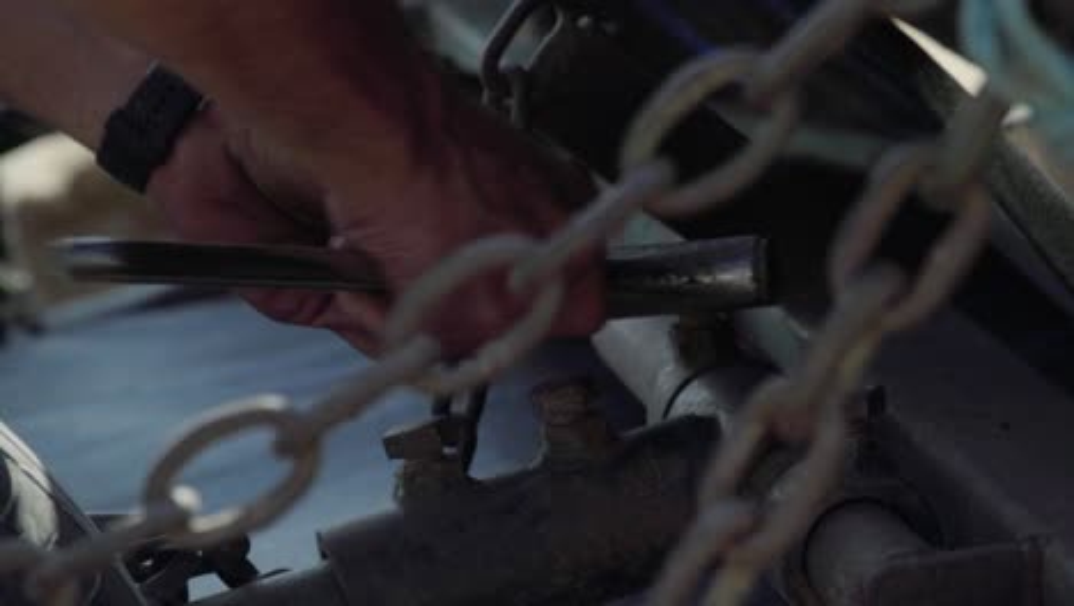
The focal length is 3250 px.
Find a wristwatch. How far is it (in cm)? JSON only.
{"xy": [148, 127], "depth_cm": 103.8}
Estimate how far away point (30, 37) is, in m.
1.123
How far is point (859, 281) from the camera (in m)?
0.657
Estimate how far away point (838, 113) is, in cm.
111.3
